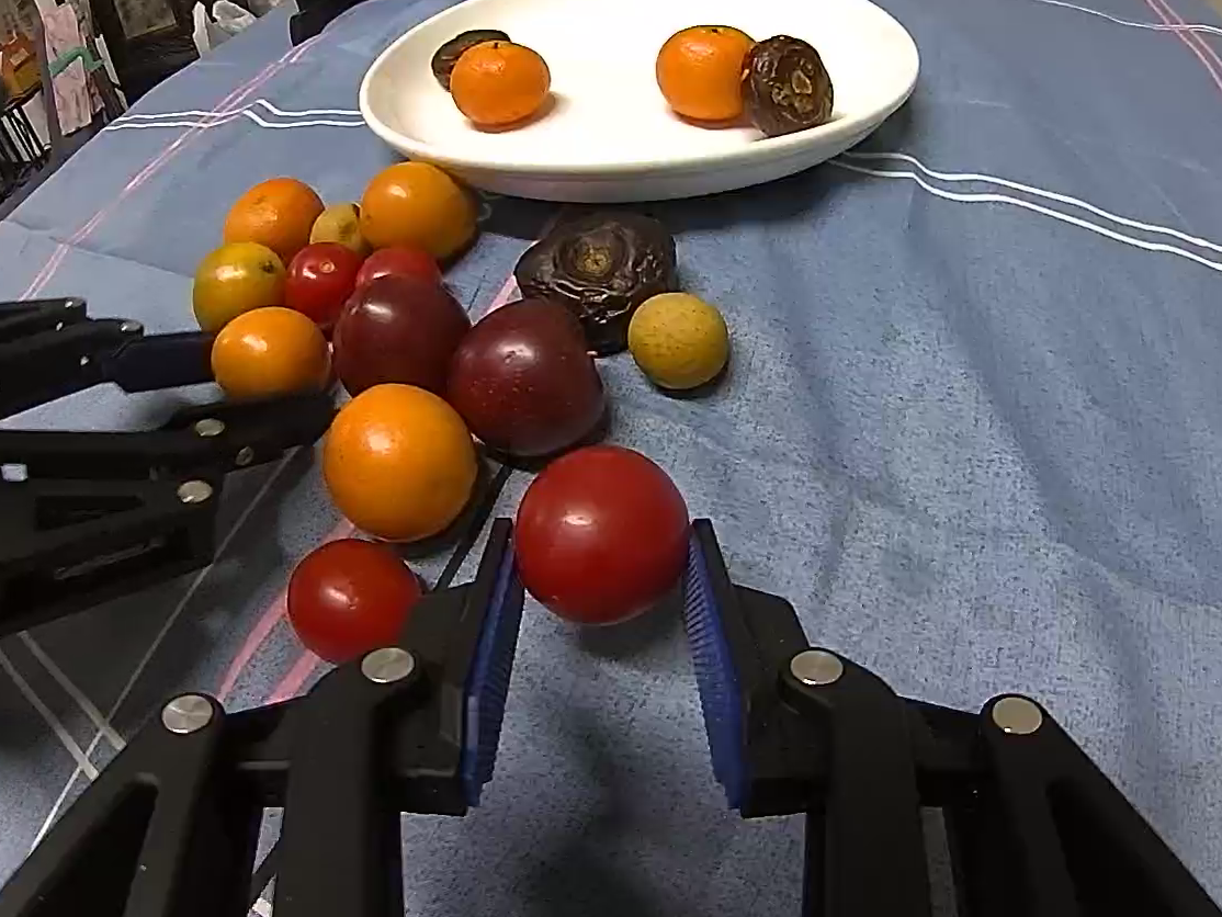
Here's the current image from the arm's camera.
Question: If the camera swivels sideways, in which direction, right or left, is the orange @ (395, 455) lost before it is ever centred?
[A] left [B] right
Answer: B

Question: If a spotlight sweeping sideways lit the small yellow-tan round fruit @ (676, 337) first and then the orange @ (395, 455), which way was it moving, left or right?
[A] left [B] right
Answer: A

